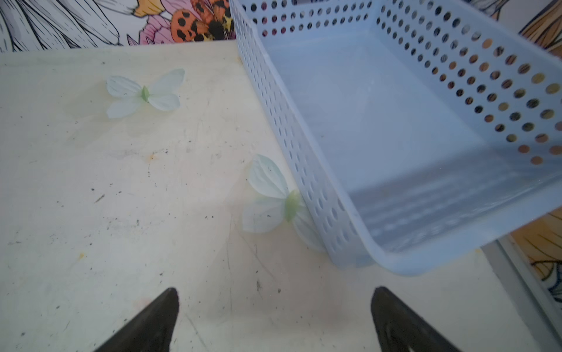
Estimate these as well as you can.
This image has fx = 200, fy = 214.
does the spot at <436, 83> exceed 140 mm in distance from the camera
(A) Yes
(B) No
A
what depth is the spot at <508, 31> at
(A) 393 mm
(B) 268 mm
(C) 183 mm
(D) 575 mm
C
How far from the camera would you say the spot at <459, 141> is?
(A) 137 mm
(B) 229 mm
B
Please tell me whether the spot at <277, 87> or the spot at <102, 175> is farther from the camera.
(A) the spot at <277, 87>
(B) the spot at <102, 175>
B
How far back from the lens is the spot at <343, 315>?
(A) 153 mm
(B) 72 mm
A
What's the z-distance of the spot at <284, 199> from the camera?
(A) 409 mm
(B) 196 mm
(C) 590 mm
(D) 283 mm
B
